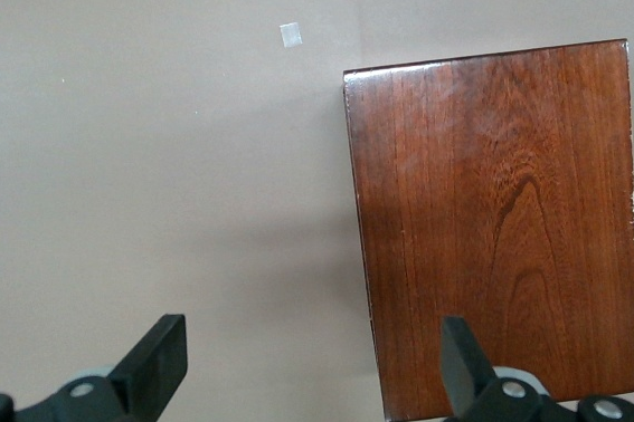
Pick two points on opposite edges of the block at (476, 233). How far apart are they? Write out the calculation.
True span ≈ 25.4 cm
Endpoints: (362, 247), (633, 216)
Span in the image = sqrt((633 - 362)^2 + (247 - 216)^2) = 273 px
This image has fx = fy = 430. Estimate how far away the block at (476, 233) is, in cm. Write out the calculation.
Depth = focal length * true span / span in the image = 430 * 25.4 / 273 = 40.0 cm
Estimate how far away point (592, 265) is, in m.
0.41
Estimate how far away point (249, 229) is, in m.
0.61
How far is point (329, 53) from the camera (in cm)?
58.6
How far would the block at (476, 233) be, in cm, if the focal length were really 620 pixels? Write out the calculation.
Depth = focal length * true span / span in the image = 620 * 25.4 / 273 = 57.7 cm
